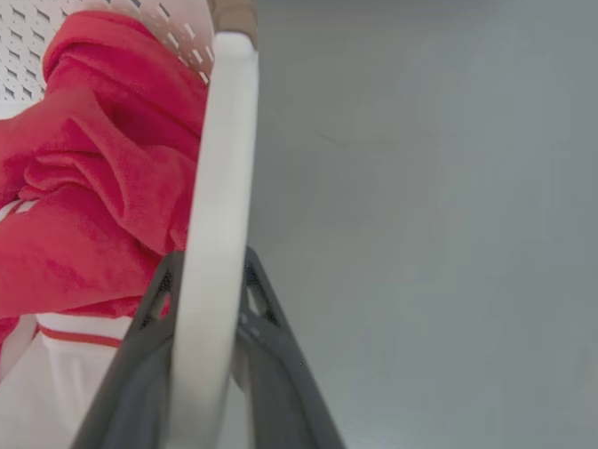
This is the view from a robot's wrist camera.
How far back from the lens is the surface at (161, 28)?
About 14.1 centimeters
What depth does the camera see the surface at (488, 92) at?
About 24.0 centimeters
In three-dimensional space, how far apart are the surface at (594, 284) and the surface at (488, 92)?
About 10.3 centimeters
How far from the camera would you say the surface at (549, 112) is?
About 24.0 centimeters
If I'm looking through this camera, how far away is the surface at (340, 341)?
About 23.2 centimeters
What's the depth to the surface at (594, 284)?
About 23.3 centimeters
